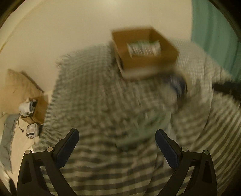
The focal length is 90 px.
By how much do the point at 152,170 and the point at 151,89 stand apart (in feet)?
0.694

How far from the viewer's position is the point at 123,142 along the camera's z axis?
159 mm

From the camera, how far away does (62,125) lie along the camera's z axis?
0.221 meters

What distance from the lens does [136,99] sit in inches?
9.53

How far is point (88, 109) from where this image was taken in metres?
0.247

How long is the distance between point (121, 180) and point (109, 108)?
0.556ft

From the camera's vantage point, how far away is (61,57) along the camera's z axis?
0.411 meters

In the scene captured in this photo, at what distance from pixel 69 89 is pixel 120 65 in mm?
198

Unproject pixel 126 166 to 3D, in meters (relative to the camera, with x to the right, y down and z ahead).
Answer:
(0.015, 0.108, 0.127)

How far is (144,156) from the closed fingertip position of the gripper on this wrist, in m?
0.070

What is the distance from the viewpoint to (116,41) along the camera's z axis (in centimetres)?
34.1

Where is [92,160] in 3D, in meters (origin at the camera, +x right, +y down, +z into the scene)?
(-0.044, 0.101, 0.136)

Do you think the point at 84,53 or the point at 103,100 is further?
the point at 84,53

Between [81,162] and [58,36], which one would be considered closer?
[81,162]

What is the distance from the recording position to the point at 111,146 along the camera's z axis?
0.528ft

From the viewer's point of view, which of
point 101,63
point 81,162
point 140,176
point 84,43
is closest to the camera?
point 140,176

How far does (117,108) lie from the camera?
0.762 feet

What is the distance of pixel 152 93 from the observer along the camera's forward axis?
24.9cm

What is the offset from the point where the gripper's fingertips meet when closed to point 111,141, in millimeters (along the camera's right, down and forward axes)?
(-11, 42, 39)

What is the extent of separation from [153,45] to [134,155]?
0.288m

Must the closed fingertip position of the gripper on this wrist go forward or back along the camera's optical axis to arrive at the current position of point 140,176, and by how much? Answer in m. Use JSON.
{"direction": "back", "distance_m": 0.025}

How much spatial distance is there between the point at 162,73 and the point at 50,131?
0.377 metres

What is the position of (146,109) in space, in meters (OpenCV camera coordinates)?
(0.068, 0.018, 0.215)

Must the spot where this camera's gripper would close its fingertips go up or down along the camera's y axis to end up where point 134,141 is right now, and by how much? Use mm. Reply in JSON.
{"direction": "down", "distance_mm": 36}

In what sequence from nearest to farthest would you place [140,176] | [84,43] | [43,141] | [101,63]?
[140,176]
[43,141]
[101,63]
[84,43]

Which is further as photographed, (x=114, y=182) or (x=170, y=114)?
(x=170, y=114)

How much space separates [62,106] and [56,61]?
1.168 feet
